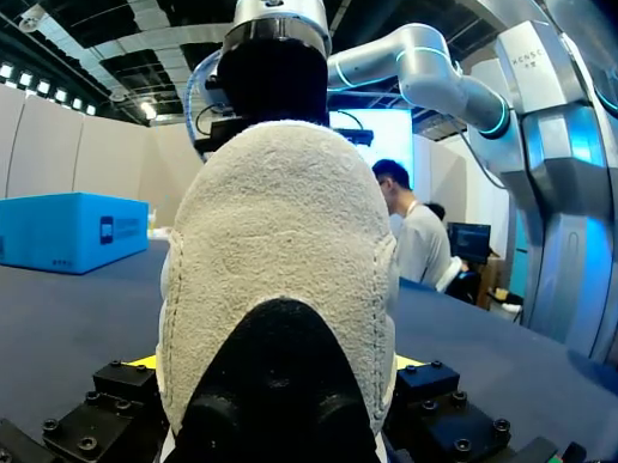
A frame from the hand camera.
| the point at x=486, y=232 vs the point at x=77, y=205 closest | point at x=77, y=205 |
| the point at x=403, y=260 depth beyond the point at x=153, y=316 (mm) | 764 |
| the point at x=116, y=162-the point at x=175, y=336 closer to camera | point at x=175, y=336 |
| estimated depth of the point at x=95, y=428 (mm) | 31 |
